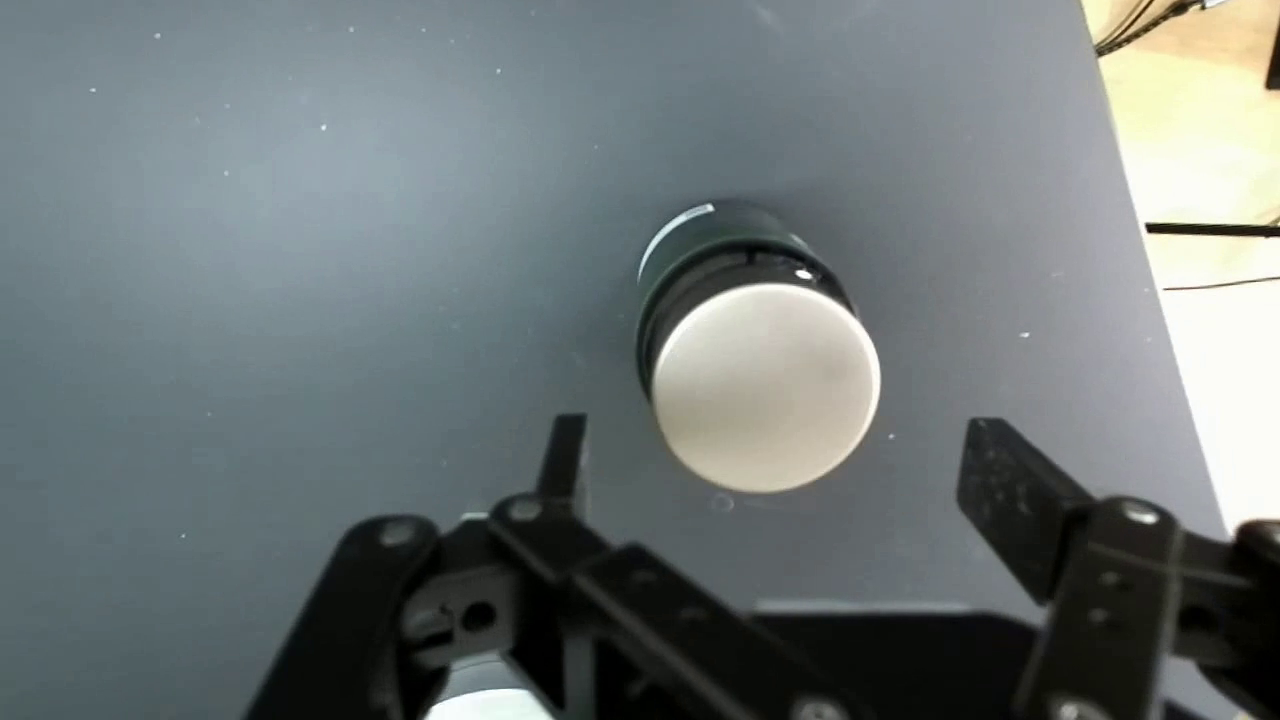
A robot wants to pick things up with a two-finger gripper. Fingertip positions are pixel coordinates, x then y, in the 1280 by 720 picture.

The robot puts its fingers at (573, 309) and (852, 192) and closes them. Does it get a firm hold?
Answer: No

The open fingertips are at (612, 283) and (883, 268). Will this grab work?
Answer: Yes

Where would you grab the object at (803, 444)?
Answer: [[618, 402], [888, 287]]

